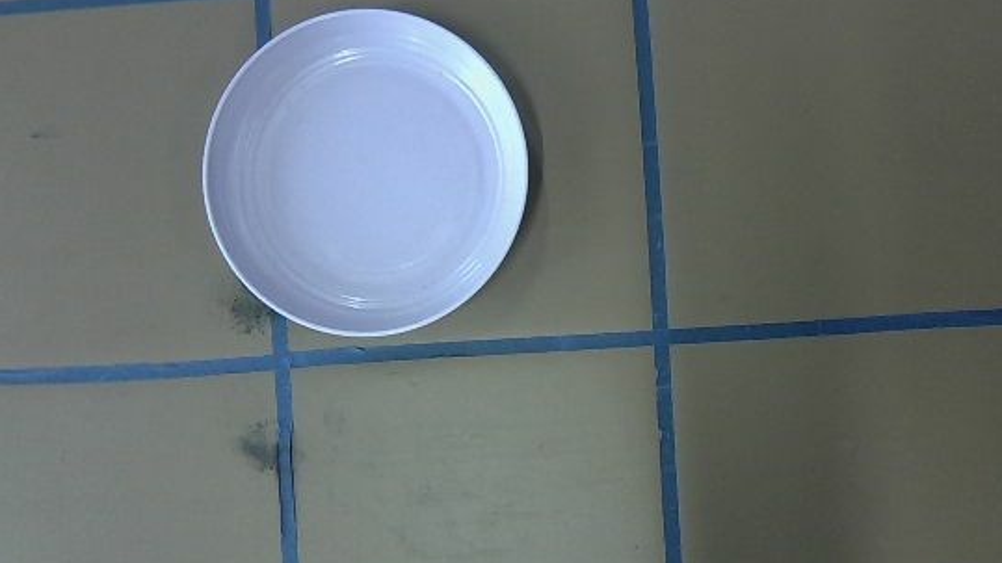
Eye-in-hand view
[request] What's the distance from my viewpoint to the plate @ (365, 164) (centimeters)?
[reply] 54.2 centimeters
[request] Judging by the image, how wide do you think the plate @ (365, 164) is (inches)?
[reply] 7.8 inches
